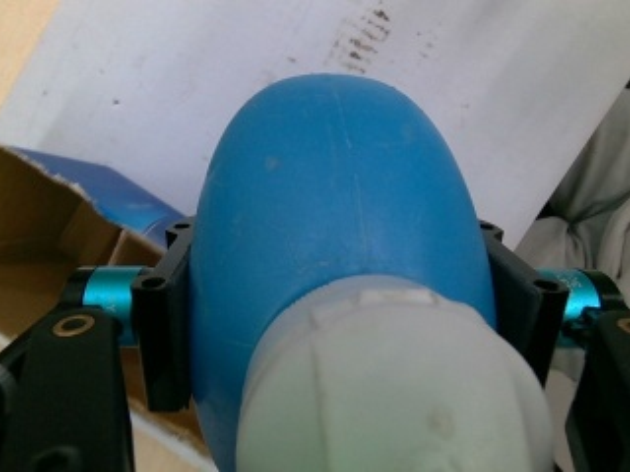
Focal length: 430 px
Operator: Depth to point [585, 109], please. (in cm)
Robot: 43.2 centimeters
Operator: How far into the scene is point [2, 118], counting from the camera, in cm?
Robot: 39.4 centimeters
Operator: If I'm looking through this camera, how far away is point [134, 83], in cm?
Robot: 39.9 centimeters
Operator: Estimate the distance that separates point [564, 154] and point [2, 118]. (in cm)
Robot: 55.0 centimeters
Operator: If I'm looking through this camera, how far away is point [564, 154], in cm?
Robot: 43.5 centimeters
